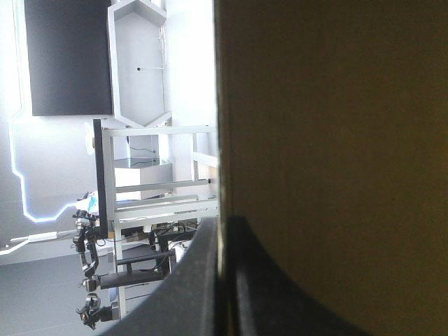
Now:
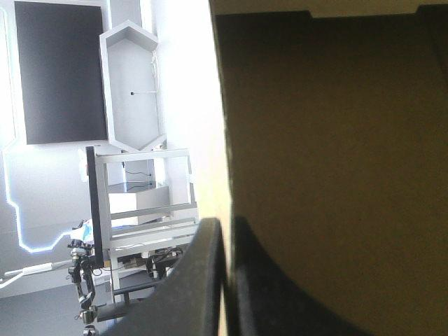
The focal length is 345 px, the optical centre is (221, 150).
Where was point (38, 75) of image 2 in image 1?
[44, 46]
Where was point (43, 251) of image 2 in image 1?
[48, 221]
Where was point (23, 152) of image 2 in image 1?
[29, 123]
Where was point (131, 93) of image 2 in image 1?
[138, 68]
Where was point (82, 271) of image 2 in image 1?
[86, 241]
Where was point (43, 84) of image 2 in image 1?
[50, 55]
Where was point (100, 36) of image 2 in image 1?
[108, 8]
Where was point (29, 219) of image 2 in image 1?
[34, 189]
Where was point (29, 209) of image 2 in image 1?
[34, 180]
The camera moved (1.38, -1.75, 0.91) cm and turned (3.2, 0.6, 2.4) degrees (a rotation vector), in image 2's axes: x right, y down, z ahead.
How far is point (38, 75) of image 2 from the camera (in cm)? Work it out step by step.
In image 1: (44, 46)
Lens distortion: small
Without the rotation = (44, 46) rotated by (-3.2, -0.6, -2.4) degrees = (38, 74)
Disparity in y = 74 - 75 = -1 px, too small to triangulate
Depth by eye: about 505.5 cm
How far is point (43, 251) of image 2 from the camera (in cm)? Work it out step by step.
In image 1: (48, 221)
Lens distortion: small
Without the rotation = (48, 221) rotated by (-3.2, -0.6, -2.4) degrees = (45, 249)
Disparity in x = 45 - 43 = 2 px, too small to triangulate
Depth by eye: about 507.7 cm
